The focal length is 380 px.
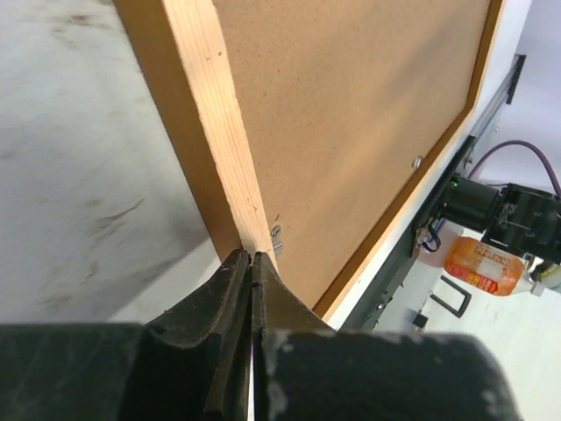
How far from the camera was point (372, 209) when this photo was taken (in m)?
0.31

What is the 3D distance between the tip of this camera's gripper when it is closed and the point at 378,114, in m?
0.14

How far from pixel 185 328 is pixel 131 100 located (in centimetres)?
6.6

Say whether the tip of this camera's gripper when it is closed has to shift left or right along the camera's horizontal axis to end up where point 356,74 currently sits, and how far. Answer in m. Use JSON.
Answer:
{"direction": "right", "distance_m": 0.051}

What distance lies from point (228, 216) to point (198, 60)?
0.06 metres

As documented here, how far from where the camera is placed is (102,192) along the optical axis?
108 millimetres

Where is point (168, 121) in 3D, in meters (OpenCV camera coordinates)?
(-0.034, -0.027, 0.114)

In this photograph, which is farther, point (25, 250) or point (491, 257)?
point (491, 257)

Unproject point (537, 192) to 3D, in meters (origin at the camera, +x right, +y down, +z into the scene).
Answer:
(0.307, -0.021, 0.462)

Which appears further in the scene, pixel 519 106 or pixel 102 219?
pixel 519 106

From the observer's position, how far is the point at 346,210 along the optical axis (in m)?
0.26

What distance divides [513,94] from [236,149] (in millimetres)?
721

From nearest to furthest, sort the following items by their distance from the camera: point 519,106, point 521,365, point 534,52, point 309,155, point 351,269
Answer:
1. point 309,155
2. point 351,269
3. point 534,52
4. point 519,106
5. point 521,365

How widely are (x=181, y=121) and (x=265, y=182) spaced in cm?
6.2

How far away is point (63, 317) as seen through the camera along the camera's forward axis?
0.11 m

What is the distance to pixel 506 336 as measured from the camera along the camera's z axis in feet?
7.14

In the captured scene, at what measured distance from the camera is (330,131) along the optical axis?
0.654 ft

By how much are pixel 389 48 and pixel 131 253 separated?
182 millimetres

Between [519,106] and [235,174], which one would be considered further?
[519,106]

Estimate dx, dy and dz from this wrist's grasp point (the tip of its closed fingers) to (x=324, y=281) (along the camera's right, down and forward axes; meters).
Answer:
(0.044, 0.034, 0.132)

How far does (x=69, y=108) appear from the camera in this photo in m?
0.09

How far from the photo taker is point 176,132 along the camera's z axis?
117 millimetres

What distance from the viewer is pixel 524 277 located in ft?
2.80

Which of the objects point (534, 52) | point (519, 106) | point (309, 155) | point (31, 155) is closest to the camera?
point (31, 155)

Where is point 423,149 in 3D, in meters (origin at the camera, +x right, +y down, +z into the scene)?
(0.139, -0.059, 0.376)

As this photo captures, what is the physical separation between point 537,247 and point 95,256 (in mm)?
483

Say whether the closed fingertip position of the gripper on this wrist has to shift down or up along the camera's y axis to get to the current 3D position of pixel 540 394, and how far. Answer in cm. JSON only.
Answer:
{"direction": "down", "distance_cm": 94.9}
